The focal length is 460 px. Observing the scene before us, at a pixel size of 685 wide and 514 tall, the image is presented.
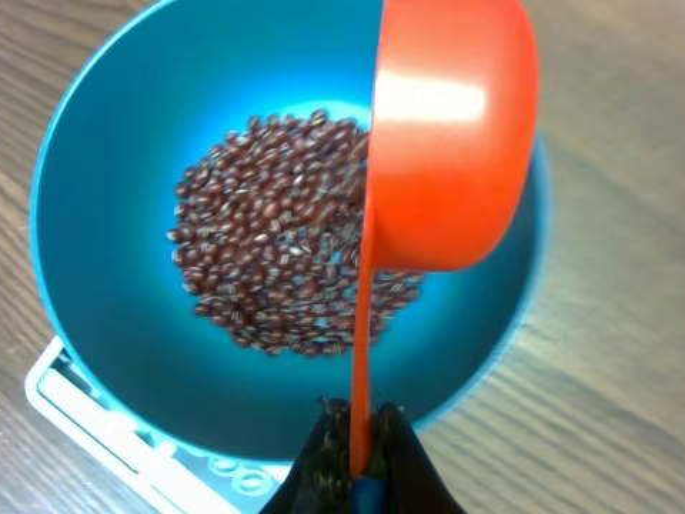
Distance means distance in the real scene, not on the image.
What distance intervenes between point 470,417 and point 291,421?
11.2 centimetres

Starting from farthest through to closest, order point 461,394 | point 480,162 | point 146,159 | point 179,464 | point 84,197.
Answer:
point 179,464 → point 146,159 → point 84,197 → point 461,394 → point 480,162

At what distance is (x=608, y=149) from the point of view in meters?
0.251

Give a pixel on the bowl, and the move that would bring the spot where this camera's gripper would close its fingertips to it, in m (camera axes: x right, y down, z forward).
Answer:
(80, 172), offset (-0.099, -0.065, 0.075)

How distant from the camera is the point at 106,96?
17.0 centimetres

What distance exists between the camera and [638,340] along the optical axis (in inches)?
9.22

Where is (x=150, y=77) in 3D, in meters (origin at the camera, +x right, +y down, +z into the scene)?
(-0.072, -0.068, 0.180)

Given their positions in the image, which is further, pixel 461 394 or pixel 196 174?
pixel 196 174

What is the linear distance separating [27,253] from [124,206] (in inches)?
4.32

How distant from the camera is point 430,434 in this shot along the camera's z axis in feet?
0.764

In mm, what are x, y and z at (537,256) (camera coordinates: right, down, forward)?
(61, 0, 141)

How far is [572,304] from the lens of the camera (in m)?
0.239

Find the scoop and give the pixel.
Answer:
[450,143]

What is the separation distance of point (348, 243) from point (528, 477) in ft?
0.495

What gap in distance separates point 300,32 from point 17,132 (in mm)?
189

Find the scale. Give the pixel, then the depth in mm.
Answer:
[80,400], 230 mm

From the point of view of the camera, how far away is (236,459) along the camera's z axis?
13.6 centimetres

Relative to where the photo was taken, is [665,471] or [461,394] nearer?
[461,394]

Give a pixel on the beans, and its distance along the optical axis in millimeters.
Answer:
(280, 243), 203 millimeters

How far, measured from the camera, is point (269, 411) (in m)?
0.169

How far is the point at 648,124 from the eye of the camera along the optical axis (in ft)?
0.828
